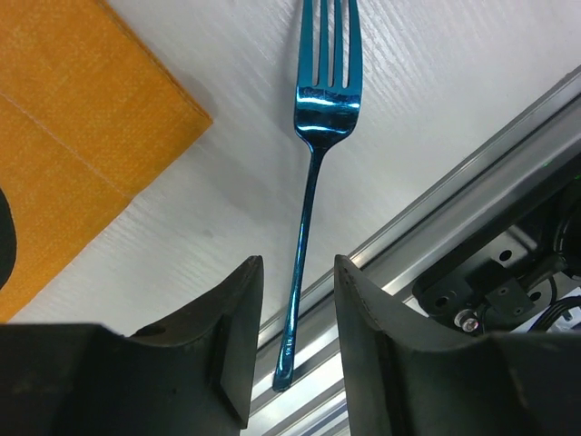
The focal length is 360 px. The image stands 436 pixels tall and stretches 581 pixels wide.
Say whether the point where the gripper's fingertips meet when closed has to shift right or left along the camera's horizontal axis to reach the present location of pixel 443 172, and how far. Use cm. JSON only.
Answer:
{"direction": "right", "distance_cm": 6.8}

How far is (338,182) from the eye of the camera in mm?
158

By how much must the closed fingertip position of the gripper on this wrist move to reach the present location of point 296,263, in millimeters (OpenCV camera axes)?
(0, 1, 9)

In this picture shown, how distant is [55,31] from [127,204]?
6.4cm

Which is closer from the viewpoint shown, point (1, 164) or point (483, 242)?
point (1, 164)

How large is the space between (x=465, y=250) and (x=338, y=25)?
0.397 feet

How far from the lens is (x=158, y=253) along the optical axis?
0.528 ft

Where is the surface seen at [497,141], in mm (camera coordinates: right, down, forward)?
(94, -36, 163)

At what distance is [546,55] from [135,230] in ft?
0.621

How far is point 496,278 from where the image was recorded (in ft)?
0.582

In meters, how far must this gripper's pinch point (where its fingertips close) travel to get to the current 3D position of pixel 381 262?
0.057

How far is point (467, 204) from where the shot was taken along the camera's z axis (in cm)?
17.4

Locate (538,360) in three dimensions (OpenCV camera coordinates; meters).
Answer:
(0.022, 0.013, 0.032)

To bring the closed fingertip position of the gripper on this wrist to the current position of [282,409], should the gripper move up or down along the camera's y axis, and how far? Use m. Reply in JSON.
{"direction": "down", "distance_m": 0.103}

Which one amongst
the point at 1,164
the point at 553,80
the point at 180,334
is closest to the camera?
the point at 180,334

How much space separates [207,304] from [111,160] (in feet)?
0.255

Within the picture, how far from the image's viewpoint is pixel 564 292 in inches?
7.53

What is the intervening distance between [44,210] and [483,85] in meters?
0.187

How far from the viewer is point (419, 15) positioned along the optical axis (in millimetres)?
132

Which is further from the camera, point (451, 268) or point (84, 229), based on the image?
point (451, 268)

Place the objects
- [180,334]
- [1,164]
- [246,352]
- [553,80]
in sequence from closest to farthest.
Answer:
[180,334] < [246,352] < [1,164] < [553,80]

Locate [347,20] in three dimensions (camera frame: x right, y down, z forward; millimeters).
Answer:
(19, -72, 127)

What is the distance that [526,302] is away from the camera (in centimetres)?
18.2

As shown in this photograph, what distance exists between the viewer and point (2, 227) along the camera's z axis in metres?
0.141

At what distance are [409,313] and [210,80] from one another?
105 mm

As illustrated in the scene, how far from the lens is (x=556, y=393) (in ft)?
0.098

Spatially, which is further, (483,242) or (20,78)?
(483,242)
